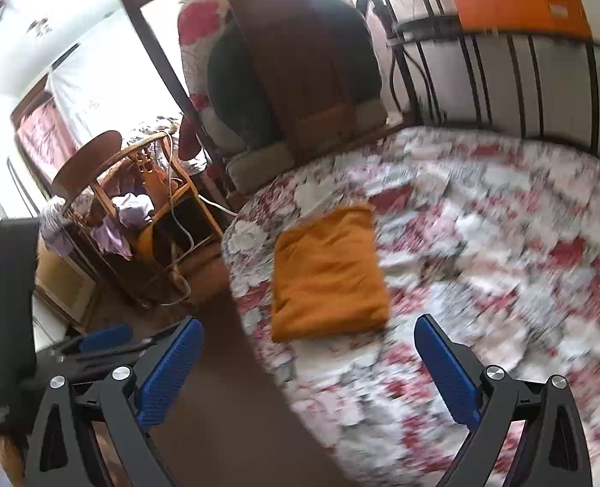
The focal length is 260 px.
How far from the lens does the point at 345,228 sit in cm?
38.5

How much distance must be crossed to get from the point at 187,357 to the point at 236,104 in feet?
1.770

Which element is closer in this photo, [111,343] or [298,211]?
[111,343]

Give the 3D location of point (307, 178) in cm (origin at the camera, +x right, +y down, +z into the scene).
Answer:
(1.5, -13.2, 52.4)

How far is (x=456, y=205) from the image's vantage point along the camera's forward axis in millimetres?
383

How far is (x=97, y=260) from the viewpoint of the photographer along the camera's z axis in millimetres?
1081

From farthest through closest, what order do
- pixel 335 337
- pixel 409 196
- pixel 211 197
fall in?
pixel 211 197 > pixel 409 196 > pixel 335 337

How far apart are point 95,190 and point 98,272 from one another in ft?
2.477

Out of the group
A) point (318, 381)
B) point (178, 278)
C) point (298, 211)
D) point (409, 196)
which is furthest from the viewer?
point (178, 278)

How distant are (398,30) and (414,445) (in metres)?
0.976

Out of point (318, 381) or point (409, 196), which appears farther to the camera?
point (409, 196)

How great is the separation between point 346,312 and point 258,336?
157 mm

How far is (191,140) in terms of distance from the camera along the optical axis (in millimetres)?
757

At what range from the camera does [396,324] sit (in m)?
0.287

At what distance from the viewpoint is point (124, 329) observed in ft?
0.651

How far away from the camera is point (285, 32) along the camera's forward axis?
1.327ft

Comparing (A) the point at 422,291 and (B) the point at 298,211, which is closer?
(A) the point at 422,291

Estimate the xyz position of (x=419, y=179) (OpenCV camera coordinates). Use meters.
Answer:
(0.218, -0.118, 0.436)

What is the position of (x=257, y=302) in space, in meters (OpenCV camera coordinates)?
(-0.069, 0.096, 0.417)

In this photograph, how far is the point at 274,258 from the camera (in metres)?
0.411

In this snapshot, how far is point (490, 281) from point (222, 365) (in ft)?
2.621

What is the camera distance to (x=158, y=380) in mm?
71

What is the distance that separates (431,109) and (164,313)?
158.2 cm
